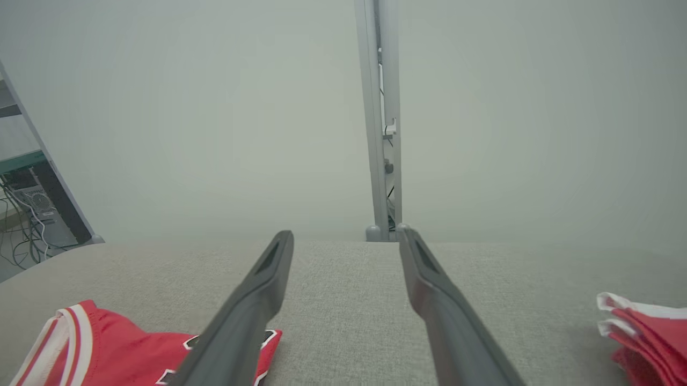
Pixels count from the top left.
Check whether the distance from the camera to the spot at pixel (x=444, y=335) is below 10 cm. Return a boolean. True
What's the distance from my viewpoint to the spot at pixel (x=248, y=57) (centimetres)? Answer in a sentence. The z-distance from the camera to the spot at pixel (x=248, y=57) is 57.5 cm.
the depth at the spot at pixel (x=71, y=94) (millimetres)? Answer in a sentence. From the viewpoint of this photo, the spot at pixel (x=71, y=94) is 675 mm away.
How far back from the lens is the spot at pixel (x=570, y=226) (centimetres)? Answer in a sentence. The distance from the camera to the spot at pixel (x=570, y=226) is 58.5 cm.
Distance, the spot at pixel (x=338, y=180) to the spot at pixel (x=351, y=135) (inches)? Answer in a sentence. Between the spot at pixel (x=338, y=180) and the spot at pixel (x=351, y=135), the distance is 4.5 in.
